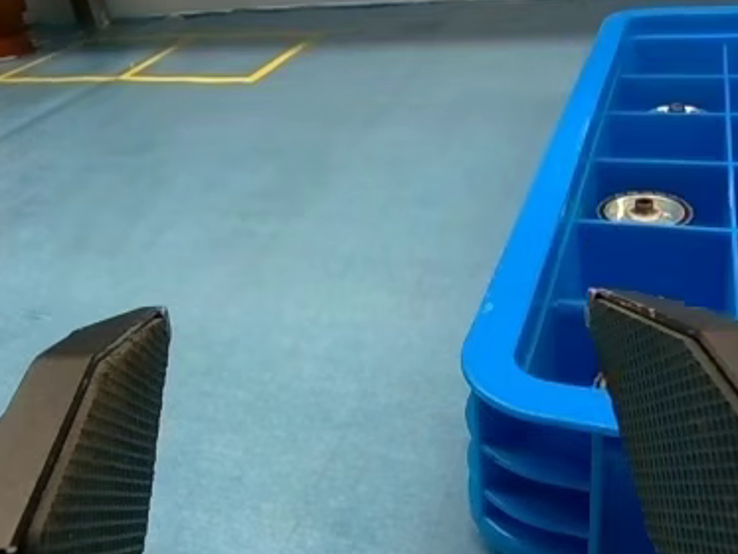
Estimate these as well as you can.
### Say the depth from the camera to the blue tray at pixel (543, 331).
247 millimetres.

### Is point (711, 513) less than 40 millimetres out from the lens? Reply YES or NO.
NO.

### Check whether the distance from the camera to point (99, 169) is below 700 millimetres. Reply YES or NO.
YES.

